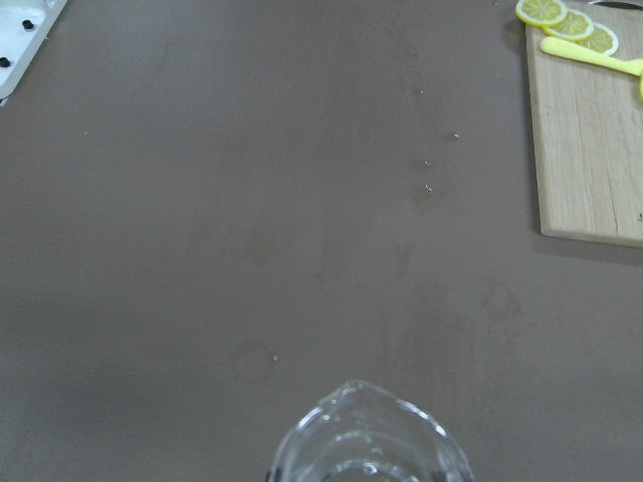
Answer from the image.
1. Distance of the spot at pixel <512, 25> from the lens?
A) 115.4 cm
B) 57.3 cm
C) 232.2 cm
B
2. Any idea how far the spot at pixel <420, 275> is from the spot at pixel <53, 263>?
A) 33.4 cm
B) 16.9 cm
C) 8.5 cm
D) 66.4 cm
A
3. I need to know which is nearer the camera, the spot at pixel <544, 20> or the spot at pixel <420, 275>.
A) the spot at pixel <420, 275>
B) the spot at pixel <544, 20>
A
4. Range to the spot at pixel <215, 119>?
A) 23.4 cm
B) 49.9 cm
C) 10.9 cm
B
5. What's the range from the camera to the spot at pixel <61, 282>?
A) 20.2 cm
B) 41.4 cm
B
